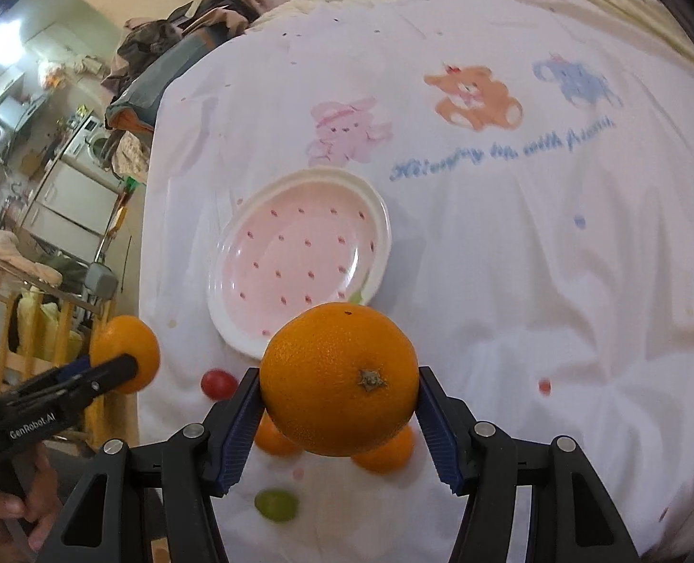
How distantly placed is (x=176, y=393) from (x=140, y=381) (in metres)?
0.124

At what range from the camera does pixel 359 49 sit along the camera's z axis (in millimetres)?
398

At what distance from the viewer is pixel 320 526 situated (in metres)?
0.165

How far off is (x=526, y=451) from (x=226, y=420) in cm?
9.4

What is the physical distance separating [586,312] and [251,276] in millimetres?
311

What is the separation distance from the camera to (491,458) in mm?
60

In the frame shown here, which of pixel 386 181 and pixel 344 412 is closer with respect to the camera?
pixel 344 412

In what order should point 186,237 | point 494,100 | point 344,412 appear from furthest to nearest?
1. point 186,237
2. point 494,100
3. point 344,412

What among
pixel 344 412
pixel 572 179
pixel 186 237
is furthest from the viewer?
pixel 186 237

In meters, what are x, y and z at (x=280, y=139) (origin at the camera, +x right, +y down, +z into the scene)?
(-0.091, -0.200, 0.370)

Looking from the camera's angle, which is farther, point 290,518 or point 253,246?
point 253,246

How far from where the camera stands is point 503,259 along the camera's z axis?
204 millimetres

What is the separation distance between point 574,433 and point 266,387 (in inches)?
7.39

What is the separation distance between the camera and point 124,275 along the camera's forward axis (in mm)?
1473

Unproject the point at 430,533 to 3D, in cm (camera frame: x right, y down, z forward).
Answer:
(5.8, 16.8, 13.8)

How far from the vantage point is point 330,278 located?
0.269 meters

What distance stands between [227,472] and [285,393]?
0.119 feet

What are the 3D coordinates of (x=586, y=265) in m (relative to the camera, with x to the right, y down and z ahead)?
(0.183, -0.015, 0.170)

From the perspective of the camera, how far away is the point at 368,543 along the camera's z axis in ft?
0.481

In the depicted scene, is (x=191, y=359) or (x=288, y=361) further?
(x=191, y=359)

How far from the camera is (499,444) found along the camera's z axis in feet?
0.214

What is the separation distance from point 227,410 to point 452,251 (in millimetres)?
196

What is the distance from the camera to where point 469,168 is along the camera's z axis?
0.796ft
